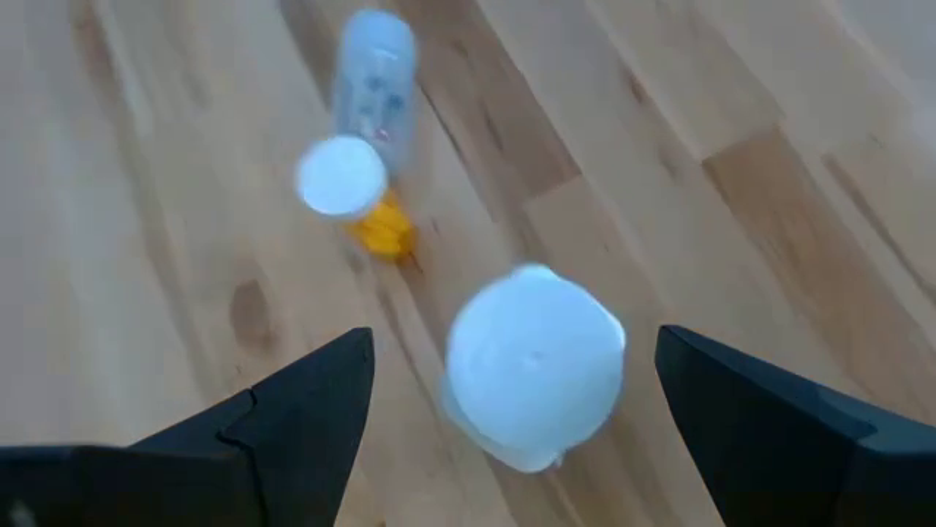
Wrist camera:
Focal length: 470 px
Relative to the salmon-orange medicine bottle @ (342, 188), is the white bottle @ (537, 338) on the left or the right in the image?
right
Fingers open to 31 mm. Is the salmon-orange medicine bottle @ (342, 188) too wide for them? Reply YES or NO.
NO
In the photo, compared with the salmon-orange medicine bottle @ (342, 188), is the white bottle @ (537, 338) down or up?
down
